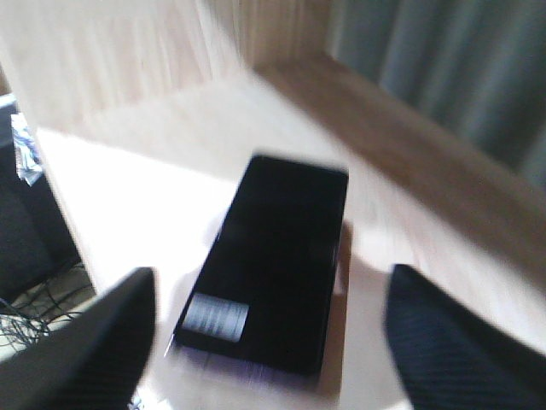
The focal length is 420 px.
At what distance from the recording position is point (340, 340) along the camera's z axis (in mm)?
230

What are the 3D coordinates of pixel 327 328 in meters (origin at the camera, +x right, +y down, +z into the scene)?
(0.030, 0.074, 0.234)

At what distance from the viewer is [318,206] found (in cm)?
29.2

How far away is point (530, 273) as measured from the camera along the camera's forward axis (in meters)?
0.270

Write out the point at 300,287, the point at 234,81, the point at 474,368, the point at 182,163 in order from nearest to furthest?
the point at 474,368
the point at 300,287
the point at 182,163
the point at 234,81

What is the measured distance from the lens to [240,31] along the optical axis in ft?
1.318

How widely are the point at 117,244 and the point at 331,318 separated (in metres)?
0.139

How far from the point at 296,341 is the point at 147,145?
203 mm

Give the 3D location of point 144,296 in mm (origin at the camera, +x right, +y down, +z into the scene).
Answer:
(-32, 26, 107)

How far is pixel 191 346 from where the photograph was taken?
0.703ft

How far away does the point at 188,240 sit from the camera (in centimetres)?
27.4

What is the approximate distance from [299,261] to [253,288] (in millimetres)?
33

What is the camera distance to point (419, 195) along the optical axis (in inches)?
12.50

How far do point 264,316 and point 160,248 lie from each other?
8.5 cm

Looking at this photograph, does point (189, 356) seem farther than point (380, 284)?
No

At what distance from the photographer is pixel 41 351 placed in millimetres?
75

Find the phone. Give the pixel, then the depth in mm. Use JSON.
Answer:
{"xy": [269, 260], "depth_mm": 254}

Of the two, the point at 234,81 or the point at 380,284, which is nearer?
the point at 380,284
